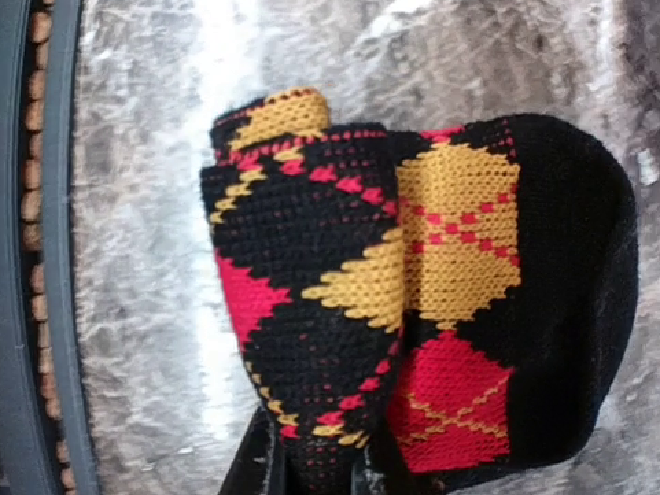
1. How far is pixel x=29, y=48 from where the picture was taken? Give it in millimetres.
I'd say 99 millimetres.
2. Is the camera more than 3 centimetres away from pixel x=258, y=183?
Yes
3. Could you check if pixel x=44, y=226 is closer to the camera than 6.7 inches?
Yes
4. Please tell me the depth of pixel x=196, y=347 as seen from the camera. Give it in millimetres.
Approximately 104 millimetres.
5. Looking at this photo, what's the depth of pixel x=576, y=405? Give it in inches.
Depth: 3.5 inches.
